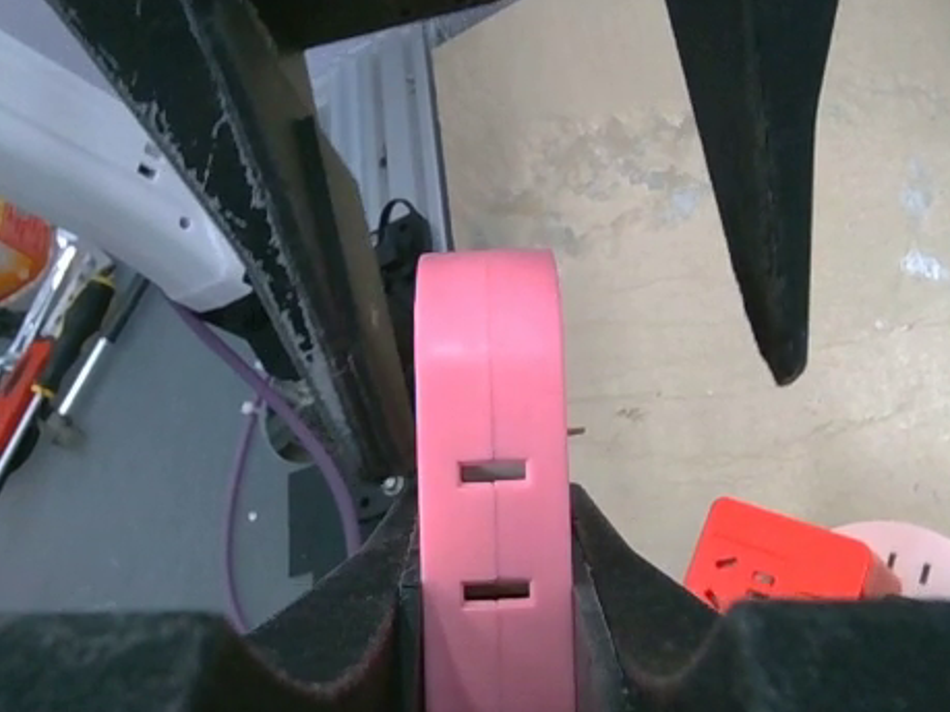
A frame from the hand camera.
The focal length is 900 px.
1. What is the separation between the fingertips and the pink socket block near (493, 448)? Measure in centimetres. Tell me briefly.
From the fingertips, the distance to the pink socket block near (493, 448) comes to 5.4 centimetres.
